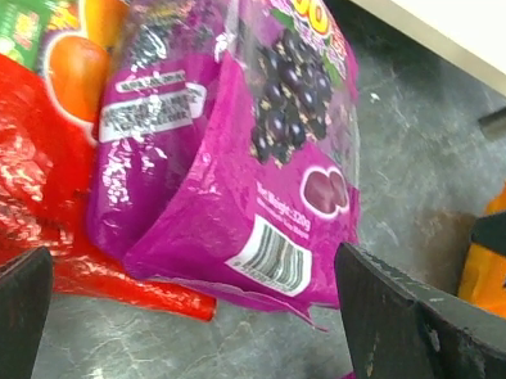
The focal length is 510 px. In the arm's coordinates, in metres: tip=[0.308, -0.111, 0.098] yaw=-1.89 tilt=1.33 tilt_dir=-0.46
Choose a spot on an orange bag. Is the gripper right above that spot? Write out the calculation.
Orange bag: at (9, 62)
Where the gripper would land: (157, 278)
Offset right in the image: about -0.057 m
Offset up in the image: about 0.068 m
Image right, in the arm's axes = (cos(yaw), sin(yaw)) = (cos(-1.89), sin(-1.89)) = (-0.314, -0.949)
Image up, in the arm's axes = (-sin(yaw), cos(yaw)) = (0.949, -0.314)
Move = offset right * image right + offset up * image up = -0.057 * (-0.314, -0.949) + 0.068 * (0.949, -0.314) = (0.082, 0.033) m
Goal = tip + move = (0.308, -0.111) + (0.082, 0.033) = (0.390, -0.078) m
Distance to move = sqrt(0.082^2 + 0.033^2) = 0.088 m
Lined up (within 0.02 m)? 0.088 >= 0.02, so no
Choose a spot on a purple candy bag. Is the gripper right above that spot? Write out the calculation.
Purple candy bag: at (226, 194)
Where the gripper would land: (157, 278)
Offset right in the image: about 0.013 m
Offset up in the image: about 0.023 m
Image right, in the arm's axes = (cos(yaw), sin(yaw)) = (cos(-1.89), sin(-1.89)) = (-0.314, -0.949)
Image up, in the arm's axes = (-sin(yaw), cos(yaw)) = (0.949, -0.314)
Move = offset right * image right + offset up * image up = 0.013 * (-0.314, -0.949) + 0.023 * (0.949, -0.314) = (0.018, -0.020) m
Goal = tip + move = (0.308, -0.111) + (0.018, -0.020) = (0.326, -0.131) m
Distance to move = sqrt(0.018^2 + (-0.020)^2) = 0.027 m
Lined up (within 0.02 m)? 0.027 >= 0.02, so no
